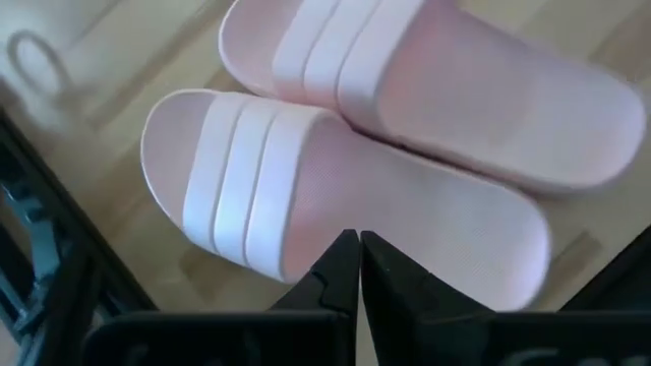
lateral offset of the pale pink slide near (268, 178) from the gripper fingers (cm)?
left: 4.1 centimetres
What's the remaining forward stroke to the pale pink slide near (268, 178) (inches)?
2.5 inches
